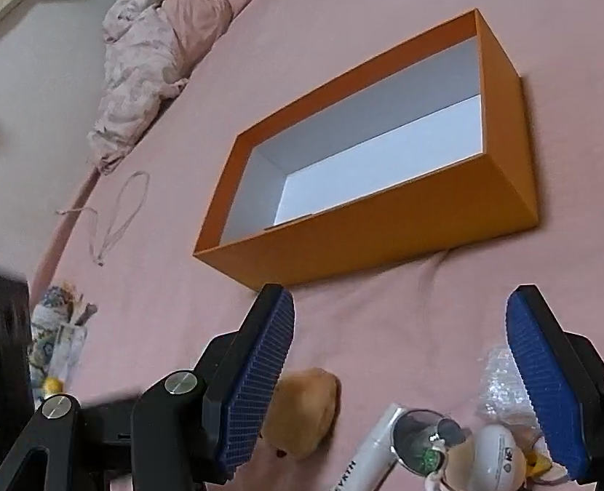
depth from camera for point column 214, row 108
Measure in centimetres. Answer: 73.6 cm
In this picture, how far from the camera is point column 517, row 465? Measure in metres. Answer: 0.143 m
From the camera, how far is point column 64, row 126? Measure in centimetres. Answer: 115.7 cm
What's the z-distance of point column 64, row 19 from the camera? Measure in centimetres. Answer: 120.3 cm
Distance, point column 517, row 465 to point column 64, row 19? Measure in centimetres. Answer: 160.0 cm
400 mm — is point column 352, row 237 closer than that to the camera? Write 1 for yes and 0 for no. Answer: 1
